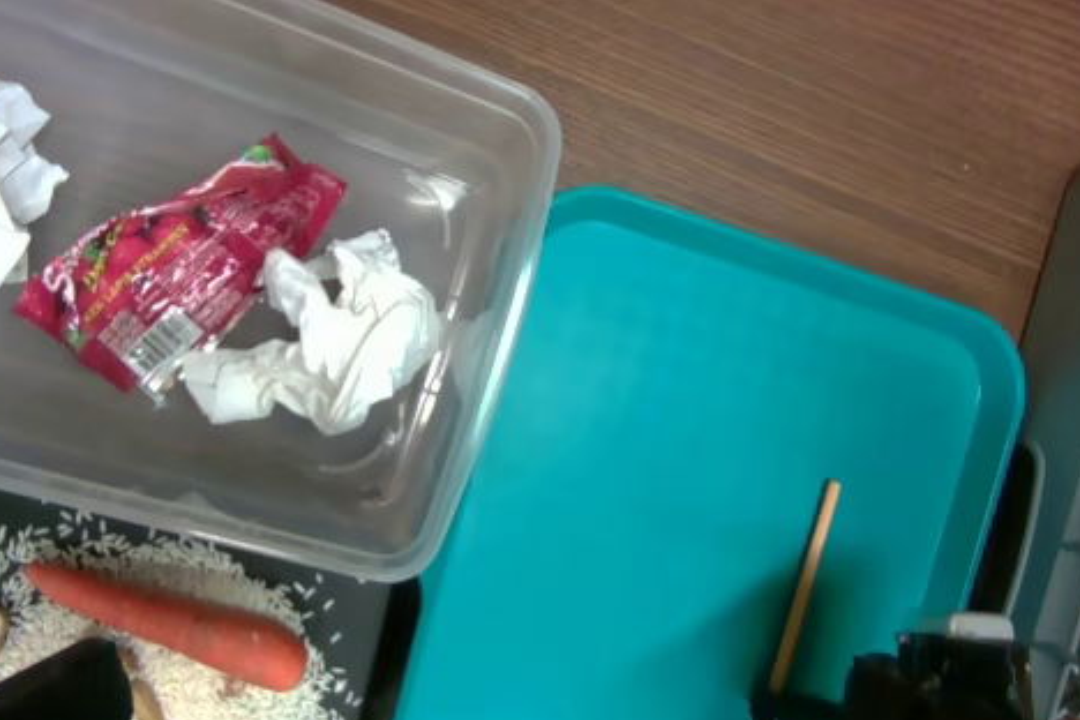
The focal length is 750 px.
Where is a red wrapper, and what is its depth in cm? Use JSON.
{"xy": [174, 271], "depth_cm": 32.5}
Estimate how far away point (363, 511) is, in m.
0.359
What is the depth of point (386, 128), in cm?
34.7
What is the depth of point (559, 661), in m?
0.390
